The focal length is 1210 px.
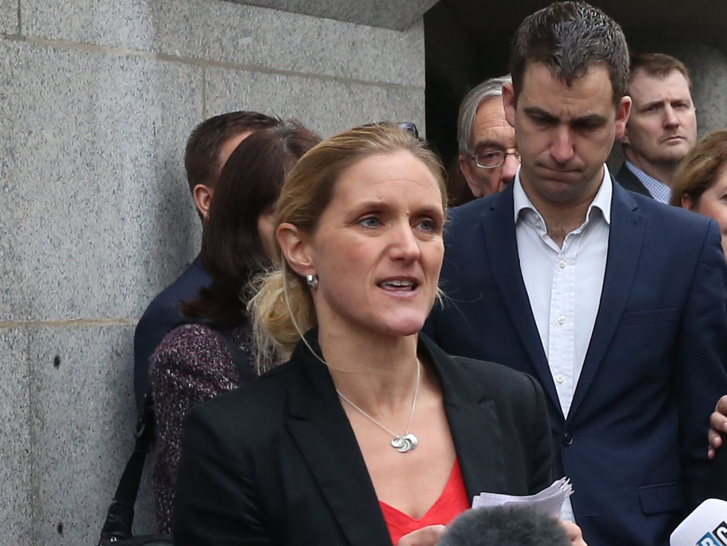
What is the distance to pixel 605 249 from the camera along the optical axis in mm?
3406

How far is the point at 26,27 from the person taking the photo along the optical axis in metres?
4.11

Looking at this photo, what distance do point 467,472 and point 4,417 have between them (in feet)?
6.39

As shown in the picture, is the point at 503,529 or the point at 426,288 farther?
the point at 426,288

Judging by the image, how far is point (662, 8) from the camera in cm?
809

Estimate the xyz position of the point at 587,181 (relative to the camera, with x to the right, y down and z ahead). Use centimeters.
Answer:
(62, -25, 334)

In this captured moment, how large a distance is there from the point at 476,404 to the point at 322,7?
3.16 metres

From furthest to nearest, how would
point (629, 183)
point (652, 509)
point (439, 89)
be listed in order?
point (439, 89)
point (629, 183)
point (652, 509)

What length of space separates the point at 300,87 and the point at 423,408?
2913mm

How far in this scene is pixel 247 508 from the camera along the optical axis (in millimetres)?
2414

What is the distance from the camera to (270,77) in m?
5.20

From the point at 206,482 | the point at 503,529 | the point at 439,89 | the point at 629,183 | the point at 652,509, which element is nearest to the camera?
the point at 503,529

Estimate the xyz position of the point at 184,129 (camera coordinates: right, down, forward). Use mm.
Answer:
(-718, -573, 4832)

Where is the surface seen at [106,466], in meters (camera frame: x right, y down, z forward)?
(-0.92, 0.69, 4.31)

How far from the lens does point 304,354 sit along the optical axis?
8.79ft

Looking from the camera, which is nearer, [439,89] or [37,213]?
[37,213]

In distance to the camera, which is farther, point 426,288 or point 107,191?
point 107,191

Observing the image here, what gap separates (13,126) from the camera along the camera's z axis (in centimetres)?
402

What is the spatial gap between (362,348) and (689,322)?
1.10 meters

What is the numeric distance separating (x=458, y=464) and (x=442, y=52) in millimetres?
5948

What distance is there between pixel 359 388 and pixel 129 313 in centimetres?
204

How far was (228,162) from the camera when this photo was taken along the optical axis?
12.6ft

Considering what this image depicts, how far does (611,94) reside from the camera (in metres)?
3.37
